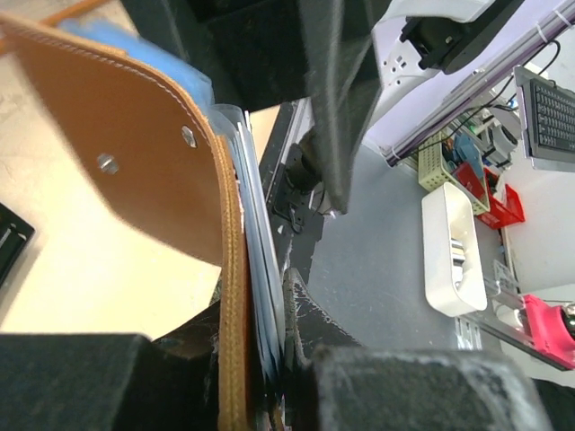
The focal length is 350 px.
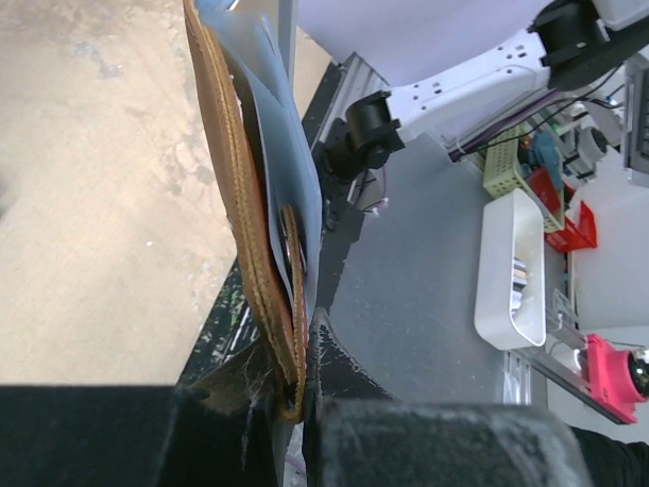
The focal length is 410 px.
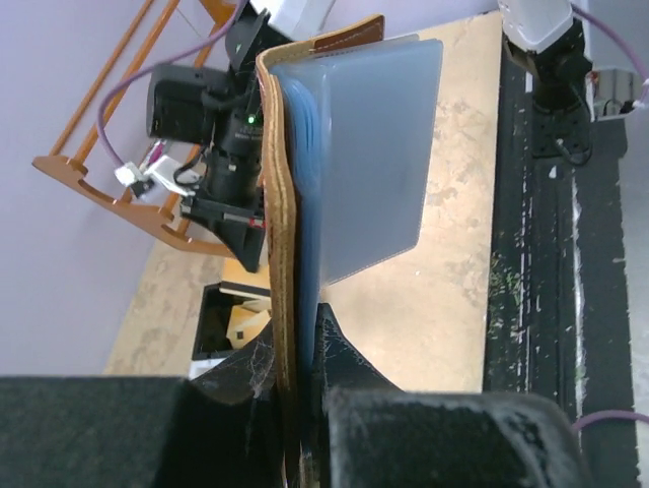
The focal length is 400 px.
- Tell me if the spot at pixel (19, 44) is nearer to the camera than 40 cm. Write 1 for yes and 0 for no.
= 0
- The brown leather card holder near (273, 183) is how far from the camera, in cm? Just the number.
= 8.7
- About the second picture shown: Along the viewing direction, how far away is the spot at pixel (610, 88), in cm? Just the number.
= 73.0
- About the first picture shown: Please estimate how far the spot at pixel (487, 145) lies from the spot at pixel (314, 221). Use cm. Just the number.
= 101.3
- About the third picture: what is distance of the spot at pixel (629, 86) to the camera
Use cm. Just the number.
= 53.9
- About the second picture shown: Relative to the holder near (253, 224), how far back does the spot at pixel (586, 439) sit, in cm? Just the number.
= 85.1
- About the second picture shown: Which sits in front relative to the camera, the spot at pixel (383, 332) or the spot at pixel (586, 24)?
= spot at pixel (586, 24)
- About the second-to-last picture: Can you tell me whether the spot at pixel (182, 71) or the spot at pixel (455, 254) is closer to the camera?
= spot at pixel (182, 71)
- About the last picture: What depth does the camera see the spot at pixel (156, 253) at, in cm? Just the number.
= 85.9
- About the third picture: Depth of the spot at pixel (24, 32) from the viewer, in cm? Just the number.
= 66.0
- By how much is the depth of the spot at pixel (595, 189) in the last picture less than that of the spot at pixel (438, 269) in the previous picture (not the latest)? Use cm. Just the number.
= 24.6
